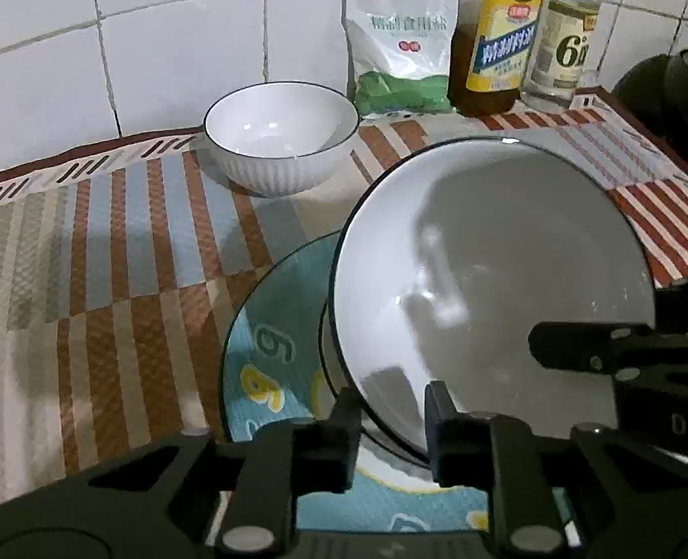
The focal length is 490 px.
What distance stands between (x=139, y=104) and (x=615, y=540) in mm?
478

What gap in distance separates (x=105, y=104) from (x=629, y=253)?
439 mm

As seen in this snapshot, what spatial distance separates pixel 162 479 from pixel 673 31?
32.00 inches

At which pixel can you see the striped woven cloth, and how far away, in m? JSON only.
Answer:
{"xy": [75, 271], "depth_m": 0.324}

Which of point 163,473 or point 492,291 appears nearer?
point 163,473

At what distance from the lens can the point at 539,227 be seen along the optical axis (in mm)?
174

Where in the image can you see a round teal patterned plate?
(266,364)

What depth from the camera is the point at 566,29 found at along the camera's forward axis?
0.43 meters

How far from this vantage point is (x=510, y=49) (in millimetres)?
435

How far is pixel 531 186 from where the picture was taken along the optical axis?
0.17 m

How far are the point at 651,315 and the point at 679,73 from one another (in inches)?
20.84

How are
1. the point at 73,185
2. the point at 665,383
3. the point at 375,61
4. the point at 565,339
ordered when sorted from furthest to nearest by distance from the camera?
the point at 375,61, the point at 73,185, the point at 565,339, the point at 665,383

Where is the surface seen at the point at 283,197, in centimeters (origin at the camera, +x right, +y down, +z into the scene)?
(-4.8, -6.4, 38.0)

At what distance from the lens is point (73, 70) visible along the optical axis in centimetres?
36.5

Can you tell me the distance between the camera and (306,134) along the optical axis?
0.40 m

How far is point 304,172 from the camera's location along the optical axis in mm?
340

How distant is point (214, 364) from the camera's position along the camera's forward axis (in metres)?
0.28

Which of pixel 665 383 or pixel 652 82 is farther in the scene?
pixel 652 82

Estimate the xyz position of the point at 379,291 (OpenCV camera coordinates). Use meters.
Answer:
(0.012, 0.004, 0.169)
